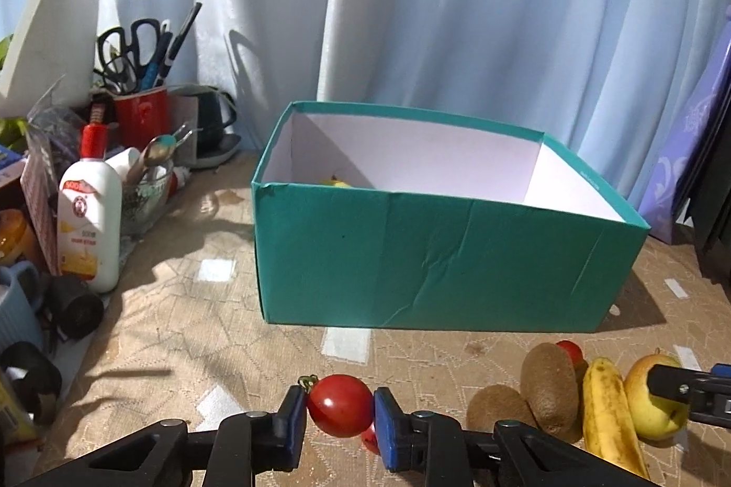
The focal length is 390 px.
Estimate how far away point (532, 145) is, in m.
0.381
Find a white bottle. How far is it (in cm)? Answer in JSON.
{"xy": [90, 187], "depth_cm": 27.8}
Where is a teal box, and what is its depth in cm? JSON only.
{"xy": [465, 222], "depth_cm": 22.2}
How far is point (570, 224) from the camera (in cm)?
22.0
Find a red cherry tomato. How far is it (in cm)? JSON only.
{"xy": [340, 401], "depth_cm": 13.3}
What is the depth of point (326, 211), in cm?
21.9
